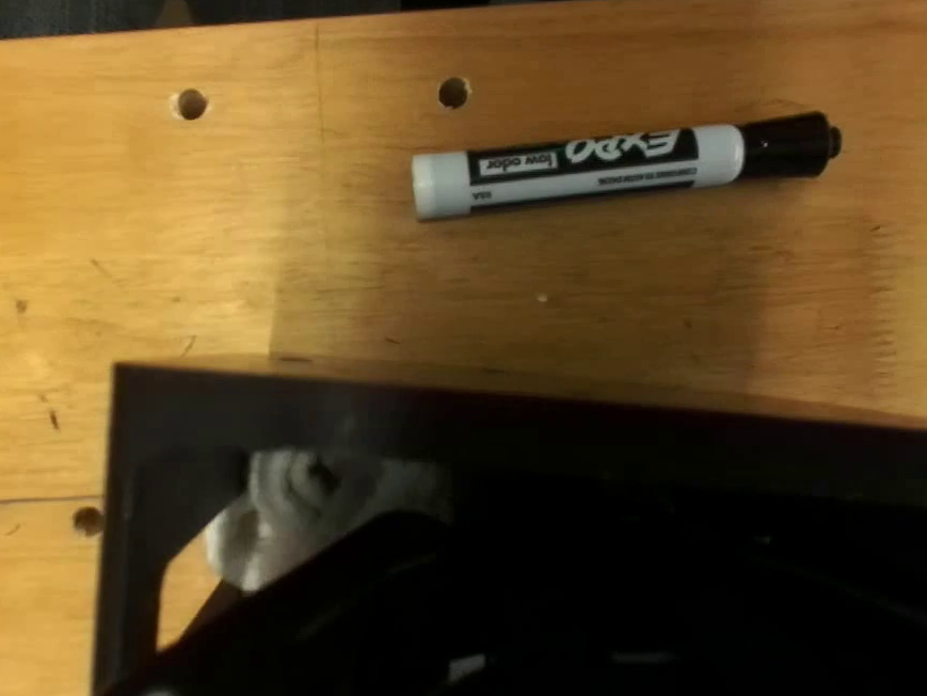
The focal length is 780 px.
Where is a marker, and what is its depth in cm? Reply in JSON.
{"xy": [577, 170], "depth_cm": 21.5}
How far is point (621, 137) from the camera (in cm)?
21.7
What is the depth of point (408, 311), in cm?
23.6
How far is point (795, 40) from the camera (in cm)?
22.8
